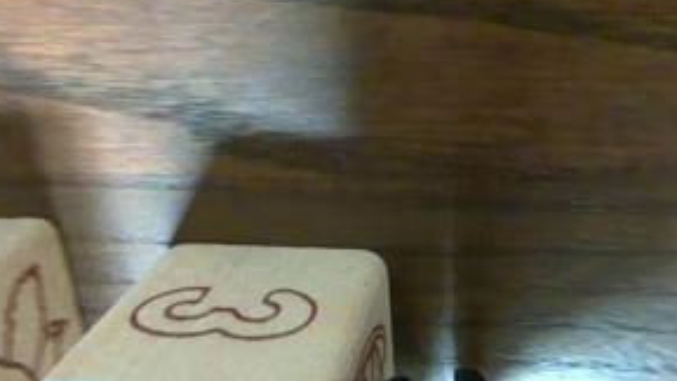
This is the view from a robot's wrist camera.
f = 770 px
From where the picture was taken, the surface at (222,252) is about 0.100m away.
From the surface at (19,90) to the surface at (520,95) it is 0.063m.
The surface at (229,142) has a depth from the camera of 0.096m.
